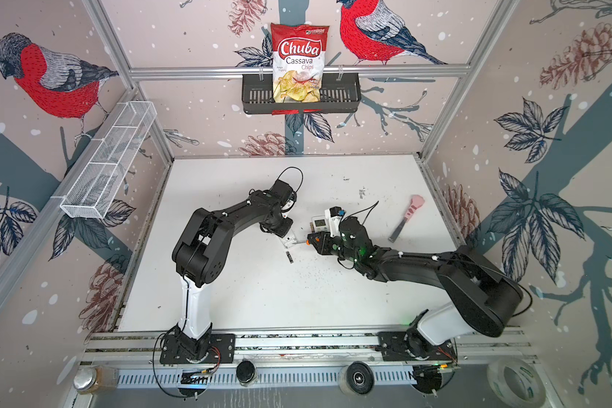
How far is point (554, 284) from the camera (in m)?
0.673
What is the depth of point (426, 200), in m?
1.071
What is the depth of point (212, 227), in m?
0.571
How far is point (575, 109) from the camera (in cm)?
60.4
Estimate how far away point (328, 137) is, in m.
1.223
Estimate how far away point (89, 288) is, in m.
0.776
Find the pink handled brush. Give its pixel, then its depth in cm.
(417, 201), 104.2 cm
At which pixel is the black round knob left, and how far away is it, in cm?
(246, 373), 62.3 cm
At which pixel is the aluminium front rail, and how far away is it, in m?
(274, 359), 0.734 m
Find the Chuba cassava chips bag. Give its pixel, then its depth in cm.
(298, 52), 84.3 cm
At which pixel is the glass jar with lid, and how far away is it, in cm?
(87, 379), 61.1 cm
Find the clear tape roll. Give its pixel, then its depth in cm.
(521, 383), 70.1 cm
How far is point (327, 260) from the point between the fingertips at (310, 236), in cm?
11.2
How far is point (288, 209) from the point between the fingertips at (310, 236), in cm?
12.4
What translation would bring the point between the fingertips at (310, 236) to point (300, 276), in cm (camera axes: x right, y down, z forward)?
-3.2, 13.1, -0.4
